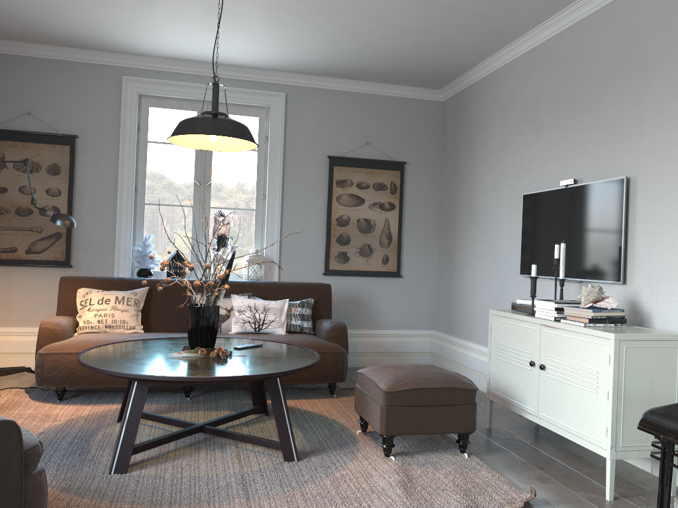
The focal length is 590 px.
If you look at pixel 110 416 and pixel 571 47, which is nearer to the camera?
pixel 110 416

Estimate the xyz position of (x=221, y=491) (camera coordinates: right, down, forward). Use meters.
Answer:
(-0.52, 1.06, 2.57)

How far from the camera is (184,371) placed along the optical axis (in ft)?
9.10

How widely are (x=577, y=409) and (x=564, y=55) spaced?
2.39 m

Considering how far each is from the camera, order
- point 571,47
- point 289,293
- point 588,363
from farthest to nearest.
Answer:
point 289,293 > point 571,47 > point 588,363

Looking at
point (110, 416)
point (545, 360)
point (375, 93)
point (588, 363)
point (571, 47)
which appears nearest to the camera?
point (588, 363)

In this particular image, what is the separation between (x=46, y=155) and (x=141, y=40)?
4.17ft

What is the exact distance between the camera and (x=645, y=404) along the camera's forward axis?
269cm

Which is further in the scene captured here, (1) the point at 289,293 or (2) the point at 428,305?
(2) the point at 428,305

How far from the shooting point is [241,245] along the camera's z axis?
545 cm

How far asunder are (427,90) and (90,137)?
316 cm

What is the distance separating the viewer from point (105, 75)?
512 cm

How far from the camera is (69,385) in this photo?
3817mm

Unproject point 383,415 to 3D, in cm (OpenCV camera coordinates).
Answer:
(23, 85, 300)

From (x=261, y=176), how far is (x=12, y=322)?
2466 mm

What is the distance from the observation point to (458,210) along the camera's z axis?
5.45 meters

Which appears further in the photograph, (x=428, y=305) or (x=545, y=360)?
(x=428, y=305)

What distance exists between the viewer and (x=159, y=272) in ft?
17.3

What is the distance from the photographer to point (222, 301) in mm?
4540

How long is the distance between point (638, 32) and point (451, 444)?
8.38 ft

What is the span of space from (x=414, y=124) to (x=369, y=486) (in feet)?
13.0

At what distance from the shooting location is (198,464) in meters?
2.88

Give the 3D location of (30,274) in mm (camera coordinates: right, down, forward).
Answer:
(-2611, 203, 4974)
